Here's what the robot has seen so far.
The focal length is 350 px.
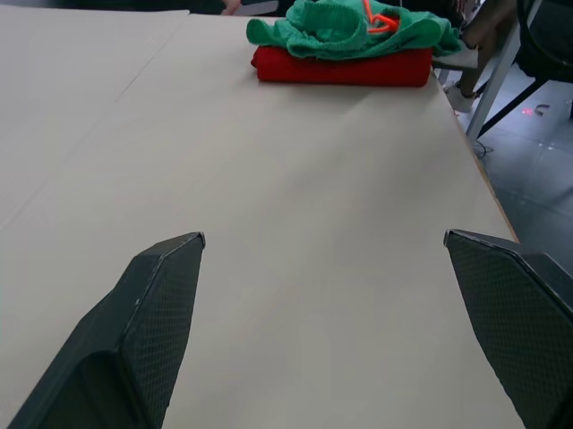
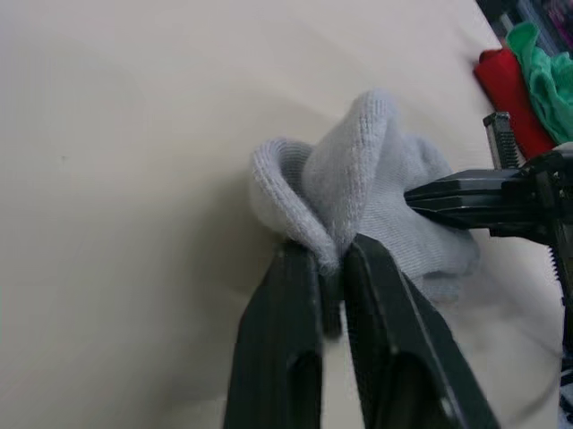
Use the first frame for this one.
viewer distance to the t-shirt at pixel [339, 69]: 42.8 cm.
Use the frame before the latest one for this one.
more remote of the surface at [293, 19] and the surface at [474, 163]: The surface at [293, 19].
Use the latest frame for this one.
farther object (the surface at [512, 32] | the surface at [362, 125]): The surface at [512, 32].
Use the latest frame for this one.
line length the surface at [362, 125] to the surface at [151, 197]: 6.1 cm.
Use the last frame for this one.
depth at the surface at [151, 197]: 10.0 cm.
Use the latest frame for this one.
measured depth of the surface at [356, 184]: 8.0 cm.
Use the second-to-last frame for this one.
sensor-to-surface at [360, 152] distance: 33.9 cm.
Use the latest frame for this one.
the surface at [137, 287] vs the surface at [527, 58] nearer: The surface at [137, 287].
